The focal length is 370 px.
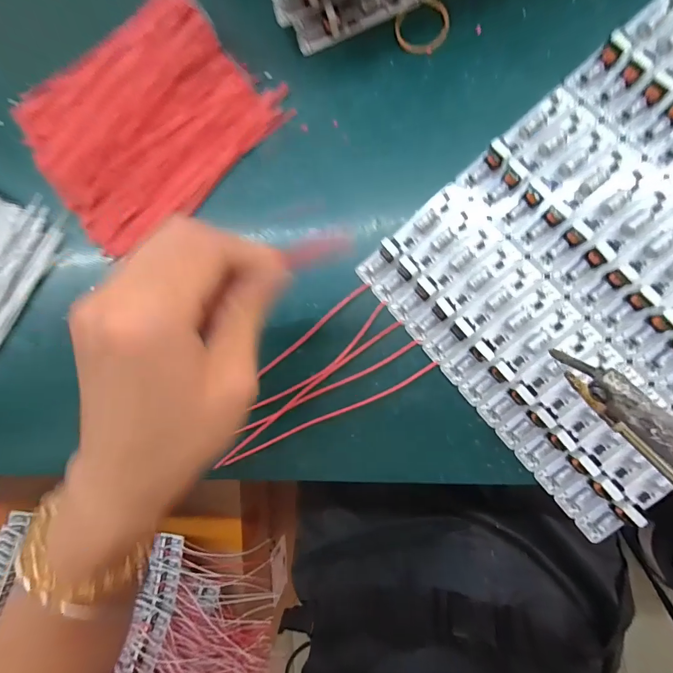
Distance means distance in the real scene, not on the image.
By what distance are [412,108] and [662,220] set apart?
0.15 m

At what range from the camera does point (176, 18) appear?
23.2 cm

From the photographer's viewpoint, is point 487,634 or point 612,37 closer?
point 612,37

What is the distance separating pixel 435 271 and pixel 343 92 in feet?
0.42

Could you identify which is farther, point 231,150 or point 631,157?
point 231,150

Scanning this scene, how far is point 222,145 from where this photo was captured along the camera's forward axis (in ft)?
0.80

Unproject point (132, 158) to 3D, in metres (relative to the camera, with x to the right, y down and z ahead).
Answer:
(-0.133, -0.117, 0.247)

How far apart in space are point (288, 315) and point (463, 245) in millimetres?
111

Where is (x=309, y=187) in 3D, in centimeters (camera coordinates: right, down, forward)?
(-1.7, -9.5, 23.6)

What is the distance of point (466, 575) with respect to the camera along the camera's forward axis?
0.29 meters

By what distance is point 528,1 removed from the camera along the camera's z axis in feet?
0.70

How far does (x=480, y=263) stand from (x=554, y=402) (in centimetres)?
8.5

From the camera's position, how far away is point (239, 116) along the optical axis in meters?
0.24

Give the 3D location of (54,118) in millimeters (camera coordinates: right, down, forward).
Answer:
(-187, -145, 251)

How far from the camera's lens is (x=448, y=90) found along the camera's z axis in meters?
0.22

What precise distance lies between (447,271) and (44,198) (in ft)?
0.94

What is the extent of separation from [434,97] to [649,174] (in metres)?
0.12

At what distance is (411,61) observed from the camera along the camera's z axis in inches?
8.76

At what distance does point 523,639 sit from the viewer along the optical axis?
10.26 inches

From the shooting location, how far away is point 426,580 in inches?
11.65

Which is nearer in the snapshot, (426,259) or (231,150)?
(426,259)
